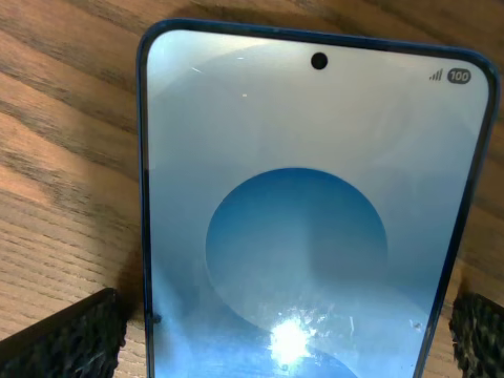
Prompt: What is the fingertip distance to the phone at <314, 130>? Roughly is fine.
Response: Roughly 0.05 m.

